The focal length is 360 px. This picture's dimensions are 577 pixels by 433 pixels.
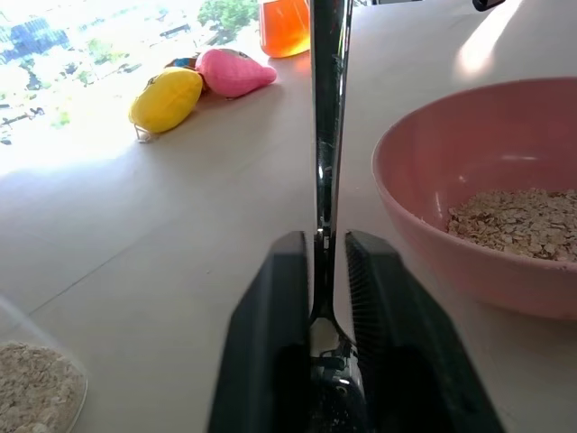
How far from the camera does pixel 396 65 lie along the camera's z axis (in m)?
0.391

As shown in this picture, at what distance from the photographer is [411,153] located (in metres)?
0.179

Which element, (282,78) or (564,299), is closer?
(564,299)

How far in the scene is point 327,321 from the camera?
107 millimetres

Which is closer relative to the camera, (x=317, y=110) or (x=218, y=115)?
(x=317, y=110)

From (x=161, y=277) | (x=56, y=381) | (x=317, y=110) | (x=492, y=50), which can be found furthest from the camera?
(x=492, y=50)

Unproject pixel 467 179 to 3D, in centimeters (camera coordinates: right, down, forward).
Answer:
(9.1, -2.0, 18.6)

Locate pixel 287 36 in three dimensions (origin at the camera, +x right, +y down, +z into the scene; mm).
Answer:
(-6, -261, 513)

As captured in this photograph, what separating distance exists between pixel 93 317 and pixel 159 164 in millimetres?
194

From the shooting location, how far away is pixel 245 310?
0.069m

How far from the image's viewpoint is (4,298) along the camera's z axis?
0.240m

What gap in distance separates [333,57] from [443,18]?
0.493 m

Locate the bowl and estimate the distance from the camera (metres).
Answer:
[452,261], 0.116 metres

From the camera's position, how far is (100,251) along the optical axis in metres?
0.257

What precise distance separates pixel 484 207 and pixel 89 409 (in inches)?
8.09

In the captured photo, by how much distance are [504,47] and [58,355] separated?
42.6 centimetres

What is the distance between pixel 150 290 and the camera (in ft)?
0.679

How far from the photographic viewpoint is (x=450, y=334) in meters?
0.065
